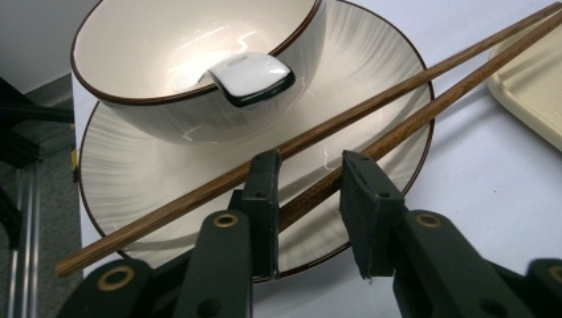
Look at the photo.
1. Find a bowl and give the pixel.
[126, 40]
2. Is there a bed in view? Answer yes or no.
no
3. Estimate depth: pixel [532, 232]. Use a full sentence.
In camera coordinates, pixel [532, 232] has a depth of 12.1 cm.
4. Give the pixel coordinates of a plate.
[371, 73]
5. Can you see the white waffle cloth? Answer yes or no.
no
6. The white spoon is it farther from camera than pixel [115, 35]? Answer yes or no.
no
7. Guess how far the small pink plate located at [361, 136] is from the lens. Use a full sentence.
No small pink plate in view, so I can't say.
